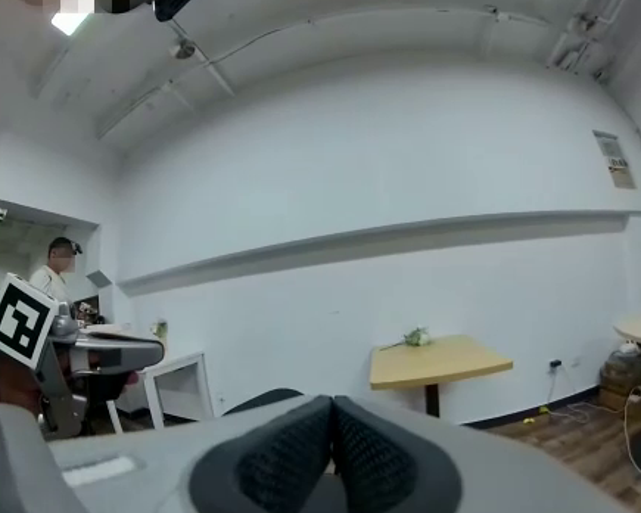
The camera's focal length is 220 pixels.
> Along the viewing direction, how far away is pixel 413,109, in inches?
57.4 in.
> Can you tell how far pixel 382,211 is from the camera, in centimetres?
138.7 cm.
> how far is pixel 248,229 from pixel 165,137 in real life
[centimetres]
172.1 cm.
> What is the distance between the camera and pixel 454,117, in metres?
1.374 m.
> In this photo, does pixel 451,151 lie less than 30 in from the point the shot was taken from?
No.
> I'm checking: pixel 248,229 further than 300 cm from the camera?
No.
